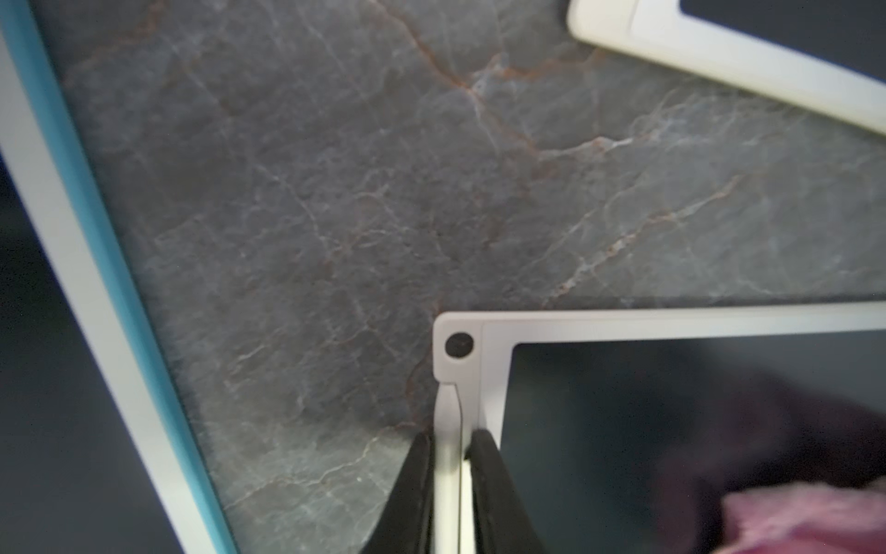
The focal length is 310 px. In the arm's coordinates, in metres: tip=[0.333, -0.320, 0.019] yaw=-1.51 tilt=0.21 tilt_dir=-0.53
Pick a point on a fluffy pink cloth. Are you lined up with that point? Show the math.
Fluffy pink cloth: pixel (801, 518)
Spot straight below the gripper: (444, 448)
Gap right in the image ≈ 0.126 m
Gap up in the image ≈ -0.035 m
Image right, in the arm's axes = (cos(yaw), sin(yaw)) = (cos(-1.51), sin(-1.51)) = (0.061, -0.998)
Image up, in the arm's axes = (-sin(yaw), cos(yaw)) = (0.998, 0.061)
Move = gap right × image right + gap up × image up = 0.126 × (0.061, -0.998) + (-0.035) × (0.998, 0.061) = (-0.027, -0.128) m
New position = tip + move = (0.333, -0.320) + (-0.027, -0.128) = (0.306, -0.448) m
Length of the move = √((-0.027)² + (-0.128)²) = 0.131 m
Lined up (within 0.02 m)? 0.131 ≥ 0.02, so no
